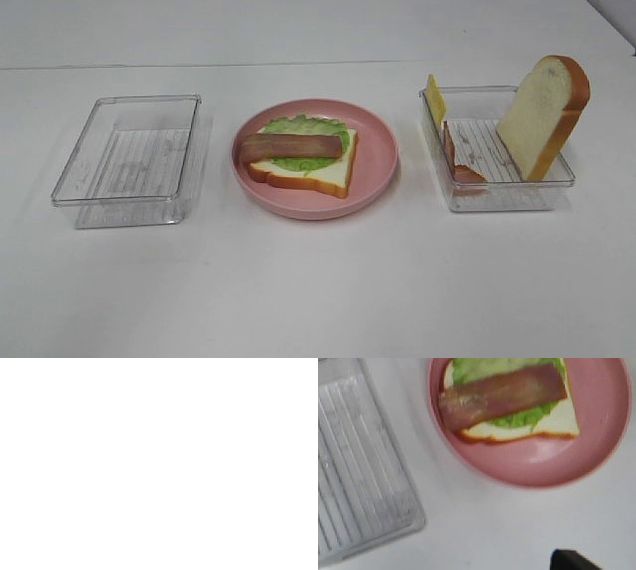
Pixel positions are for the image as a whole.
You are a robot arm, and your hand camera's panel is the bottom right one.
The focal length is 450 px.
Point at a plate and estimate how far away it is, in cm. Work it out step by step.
Pixel: (599, 413)
Edges: (429, 392), (629, 392)
Span in the image = 629 - 429 = 200 px
True span ≈ 20.3 cm
Depth = focal length * true span / span in the image = 450 * 20.3 / 200 = 45.7 cm
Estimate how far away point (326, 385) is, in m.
0.47
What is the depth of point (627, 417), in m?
0.45
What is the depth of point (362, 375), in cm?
47.0
